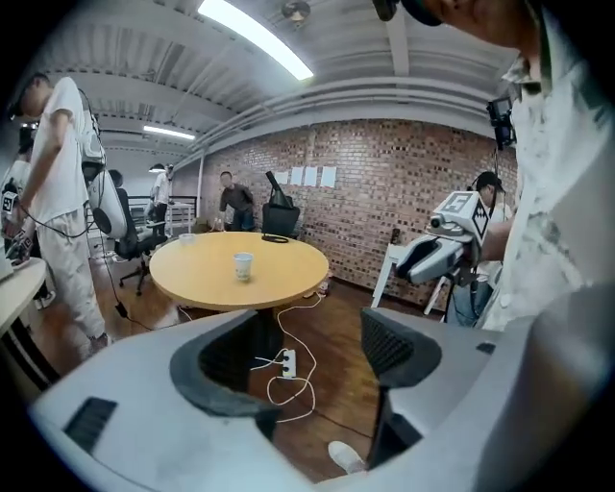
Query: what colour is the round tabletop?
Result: It's a yellowish-orange wood colour.
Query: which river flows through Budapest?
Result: The Danube
Query: What is the distance between the camera and point column 245, row 297?
Result: 15.0 inches, roughly.
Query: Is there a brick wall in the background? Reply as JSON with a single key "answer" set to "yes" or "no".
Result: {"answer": "yes"}
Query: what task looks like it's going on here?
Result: People seem to be working with hand-held grippers in a workspace, with this one facing a round table that has a cup on it.
